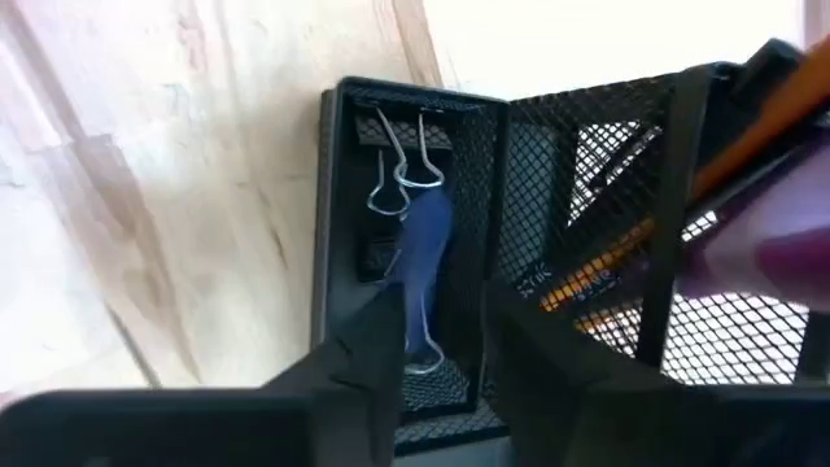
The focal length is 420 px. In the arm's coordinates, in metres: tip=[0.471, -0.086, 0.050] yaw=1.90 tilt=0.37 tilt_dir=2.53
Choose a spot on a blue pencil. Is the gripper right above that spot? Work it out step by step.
Blue pencil: at (426, 253)
Spot straight below the gripper: (404, 267)
Error right in the image: about 0.008 m
Error up in the image: about 0.005 m
Image right, in the arm's axes = (cos(yaw), sin(yaw)) = (cos(1.90), sin(1.90)) = (-0.323, 0.946)
Image up, in the arm's axes = (-sin(yaw), cos(yaw)) = (-0.946, -0.323)
Move = error right * image right + error up * image up = 0.008 * (-0.323, 0.946) + 0.005 * (-0.946, -0.323) = (-0.007, 0.006) m
Target = tip + move = (0.471, -0.086) + (-0.007, 0.006) = (0.464, -0.080) m
Distance to move = sqrt((-0.007)^2 + 0.006^2) = 0.009 m
Lined up (within 0.02 m)? 0.009 < 0.02, so yes
